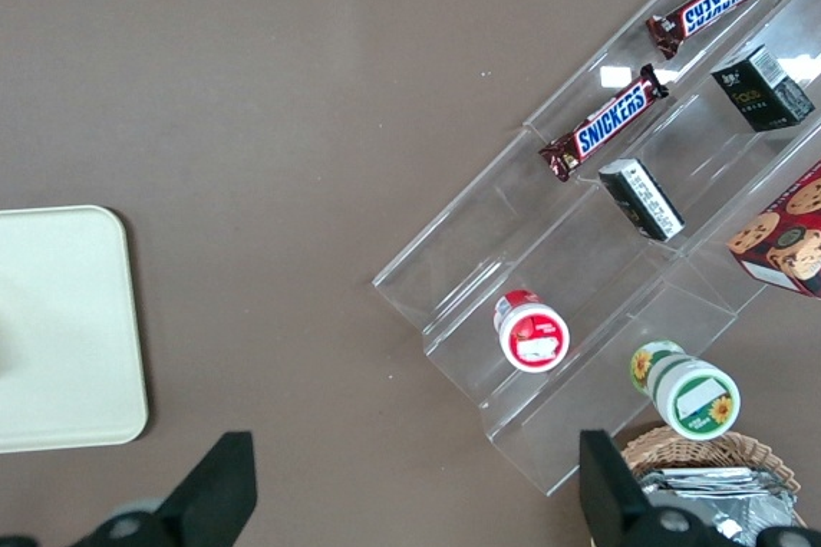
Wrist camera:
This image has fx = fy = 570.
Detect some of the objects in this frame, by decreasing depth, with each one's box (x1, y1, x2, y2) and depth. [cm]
1. wicker basket: [623, 426, 801, 494]; 60.3 cm
2. chocolate bar: [540, 65, 669, 181]; 51.2 cm
3. small black box: [712, 46, 814, 132]; 46.7 cm
4. chocolate bar: [599, 158, 685, 241]; 45.0 cm
5. white bottle: [494, 290, 570, 373]; 40.4 cm
6. white bottle: [630, 340, 741, 441]; 39.5 cm

